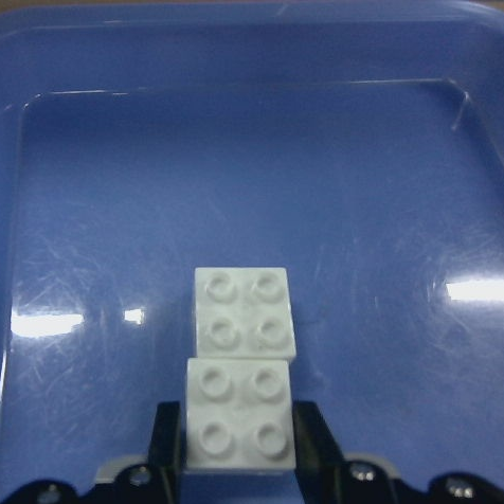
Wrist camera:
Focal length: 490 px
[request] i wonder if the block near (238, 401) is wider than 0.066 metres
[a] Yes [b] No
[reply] b
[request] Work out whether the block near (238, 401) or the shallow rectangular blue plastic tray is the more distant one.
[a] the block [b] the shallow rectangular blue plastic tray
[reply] b
